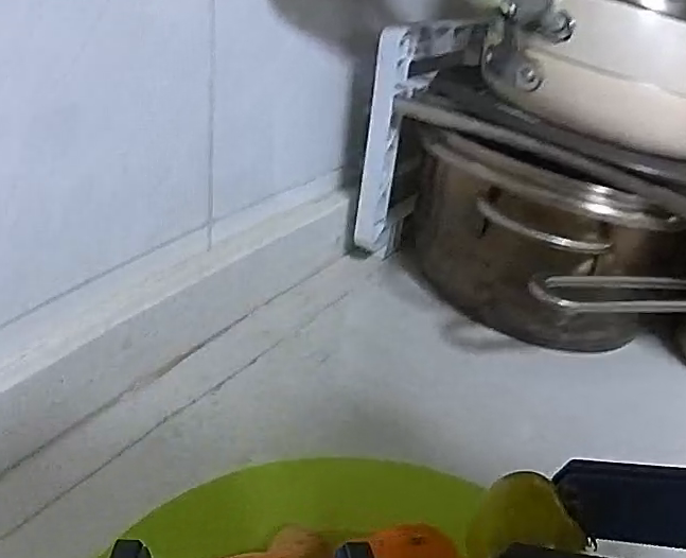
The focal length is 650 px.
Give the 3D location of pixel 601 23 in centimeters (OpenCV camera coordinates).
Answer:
(15.2, -15.1, 33.9)

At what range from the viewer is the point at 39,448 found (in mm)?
273

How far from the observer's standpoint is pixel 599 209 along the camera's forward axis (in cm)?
34.3

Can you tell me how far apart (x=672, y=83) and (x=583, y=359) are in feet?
0.605

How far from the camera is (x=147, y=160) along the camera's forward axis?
300 millimetres

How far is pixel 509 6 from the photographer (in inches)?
14.47

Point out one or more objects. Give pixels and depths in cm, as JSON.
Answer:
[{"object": "metal rack", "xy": [618, 171], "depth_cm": 34.4}, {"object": "white counter", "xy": [302, 396], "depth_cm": 33.6}]

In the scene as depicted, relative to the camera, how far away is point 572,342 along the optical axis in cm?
40.0

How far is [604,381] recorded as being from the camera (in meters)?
0.388

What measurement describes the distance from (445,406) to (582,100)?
19.4 centimetres

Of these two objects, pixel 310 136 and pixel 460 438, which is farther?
pixel 310 136

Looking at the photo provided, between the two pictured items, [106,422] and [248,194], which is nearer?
[106,422]

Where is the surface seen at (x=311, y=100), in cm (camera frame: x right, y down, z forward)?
(-1.7, -11.2, 40.0)

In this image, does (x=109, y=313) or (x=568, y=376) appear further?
(x=568, y=376)

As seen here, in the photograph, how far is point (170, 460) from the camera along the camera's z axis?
0.932ft

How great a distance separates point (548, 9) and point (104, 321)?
30.5 centimetres

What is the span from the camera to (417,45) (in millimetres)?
404

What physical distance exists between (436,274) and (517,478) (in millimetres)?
304
